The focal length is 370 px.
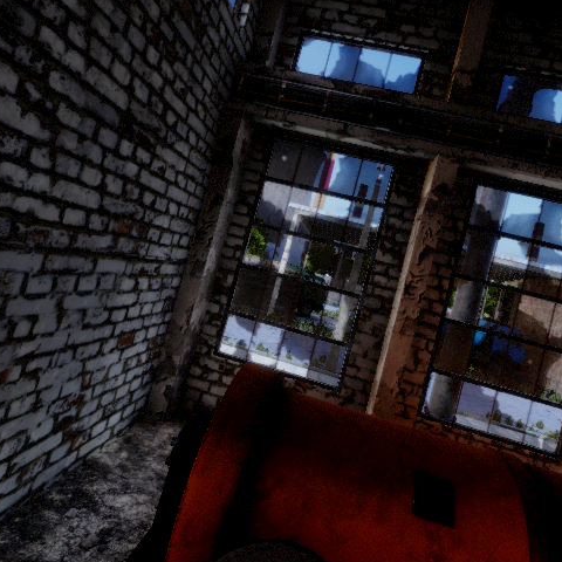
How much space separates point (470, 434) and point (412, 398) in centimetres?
131

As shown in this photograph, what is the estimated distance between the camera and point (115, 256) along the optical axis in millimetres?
5402

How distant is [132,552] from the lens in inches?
184

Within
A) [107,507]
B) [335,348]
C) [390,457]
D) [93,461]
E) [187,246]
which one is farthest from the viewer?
[335,348]

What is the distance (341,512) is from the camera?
12.5 feet

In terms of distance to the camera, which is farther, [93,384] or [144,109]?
[93,384]

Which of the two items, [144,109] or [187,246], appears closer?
[144,109]

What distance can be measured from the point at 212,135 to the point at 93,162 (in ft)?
10.7

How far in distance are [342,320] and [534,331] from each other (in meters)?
22.8

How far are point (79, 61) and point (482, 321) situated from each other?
30.3 m

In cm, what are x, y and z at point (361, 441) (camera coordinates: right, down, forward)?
(89, 175, 423)

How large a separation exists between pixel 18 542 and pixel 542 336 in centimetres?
3386

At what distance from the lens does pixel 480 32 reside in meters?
7.00

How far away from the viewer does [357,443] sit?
4213 mm

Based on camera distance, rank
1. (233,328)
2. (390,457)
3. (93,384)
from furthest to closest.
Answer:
(233,328), (93,384), (390,457)

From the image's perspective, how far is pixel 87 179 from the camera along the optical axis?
442 centimetres

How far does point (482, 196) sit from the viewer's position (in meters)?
8.59

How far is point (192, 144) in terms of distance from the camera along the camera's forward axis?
21.5ft

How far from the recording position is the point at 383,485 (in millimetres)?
3907

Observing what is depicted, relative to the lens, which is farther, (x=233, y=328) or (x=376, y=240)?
(x=233, y=328)

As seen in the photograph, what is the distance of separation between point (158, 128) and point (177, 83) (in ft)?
2.59

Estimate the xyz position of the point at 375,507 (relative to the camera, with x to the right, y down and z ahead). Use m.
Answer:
(0.93, 2.19, 3.80)

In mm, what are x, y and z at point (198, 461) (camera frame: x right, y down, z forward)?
(-790, 1740, 3861)
